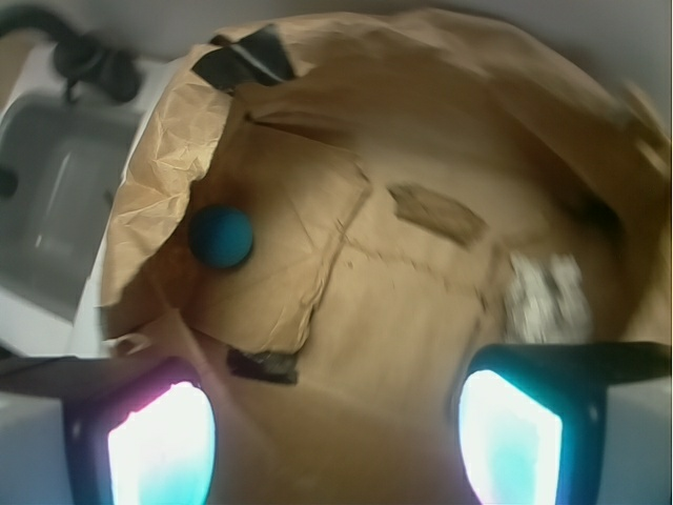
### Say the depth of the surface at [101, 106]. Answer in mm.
around 283mm

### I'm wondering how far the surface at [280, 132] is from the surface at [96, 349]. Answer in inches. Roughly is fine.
around 8in

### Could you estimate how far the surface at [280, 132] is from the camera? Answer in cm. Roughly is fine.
around 25cm

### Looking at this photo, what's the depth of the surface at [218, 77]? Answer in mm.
around 136mm

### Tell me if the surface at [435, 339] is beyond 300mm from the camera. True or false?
false

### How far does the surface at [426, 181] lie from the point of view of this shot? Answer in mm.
around 238mm

